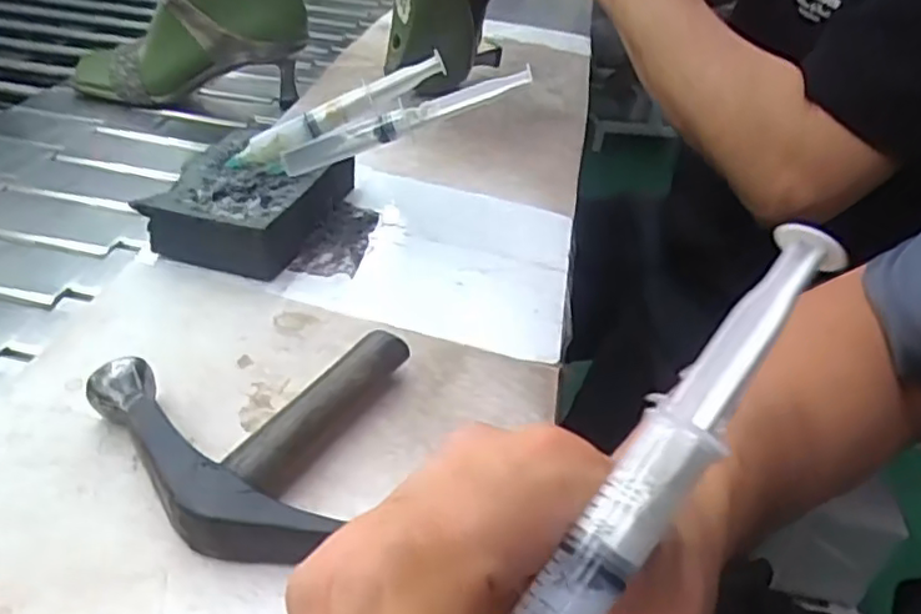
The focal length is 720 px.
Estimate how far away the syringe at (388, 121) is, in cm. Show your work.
Edge pixels: (275, 168), (530, 70)
Physical size ~ 16.3 cm
Apparent size = sqrt((530 - 275)**2 + (168 - 70)**2) = 273 px
Depth = focal length * physical size / apparent size = 720 * 16.3 / 273 = 43.0 cm
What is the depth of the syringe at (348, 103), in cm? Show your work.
Edge pixels: (228, 166), (440, 57)
Physical size ~ 14.7 cm
Apparent size = sqrt((440 - 228)**2 + (166 - 57)**2) = 238 px
Depth = focal length * physical size / apparent size = 720 * 14.7 / 238 = 44.5 cm
